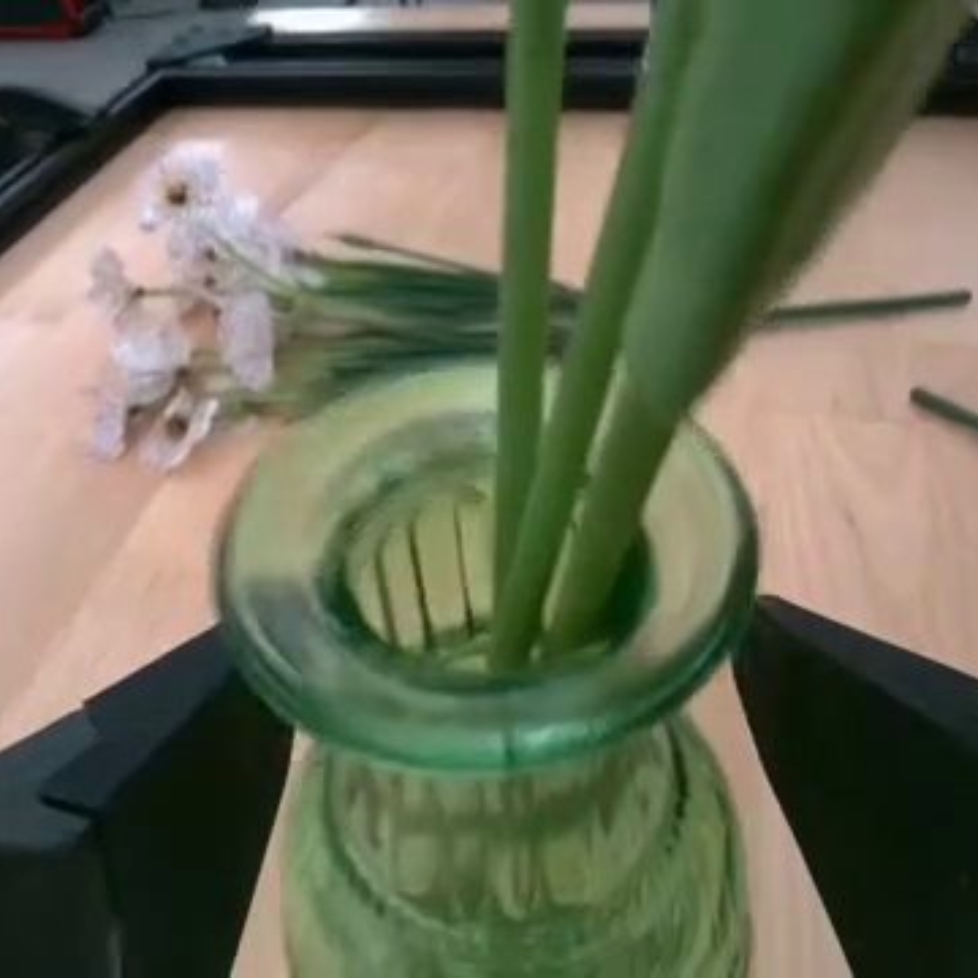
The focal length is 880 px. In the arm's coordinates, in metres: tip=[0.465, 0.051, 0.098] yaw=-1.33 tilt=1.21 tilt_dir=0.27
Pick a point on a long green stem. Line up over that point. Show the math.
Long green stem: at (525, 357)
Where the gripper would land: (520, 650)
Offset right in the image ≈ 0.001 m
Offset up in the image ≈ 0.001 m
Image right, in the arm's axes = (cos(yaw), sin(yaw)) = (cos(-1.33), sin(-1.33)) = (0.238, -0.971)
Image up, in the arm's axes = (-sin(yaw), cos(yaw)) = (0.971, 0.238)
Move = offset right × image right + offset up × image up = 0.001 × (0.238, -0.971) + 0.001 × (0.971, 0.238) = (0.001, -0.001) m
New position = tip + move = (0.465, 0.051) + (0.001, -0.001) = (0.466, 0.050) m
Distance to move = √(0.001² + (-0.001)²) = 0.001 m
Lined up already (within 0.02 m)? 0.001 < 0.02, so yes
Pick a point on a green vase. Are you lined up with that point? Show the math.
Green vase: at (514, 827)
Where the gripper would land: (520, 650)
Offset right in the image ≈ -0.002 m
Offset up in the image ≈ -0.020 m
Image right, in the arm's axes = (cos(yaw), sin(yaw)) = (cos(-1.33), sin(-1.33)) = (0.238, -0.971)
Image up, in the arm's axes = (-sin(yaw), cos(yaw)) = (0.971, 0.238)
Move = offset right × image right + offset up × image up = -0.002 × (0.238, -0.971) + (-0.020) × (0.971, 0.238) = (-0.020, -0.003) m
New position = tip + move = (0.465, 0.051) + (-0.020, -0.003) = (0.445, 0.048) m
Distance to move = √((-0.020)² + (-0.003)²) = 0.02022 m
Lined up (within 0.02 m)? 0.02022 ≥ 0.02, so no
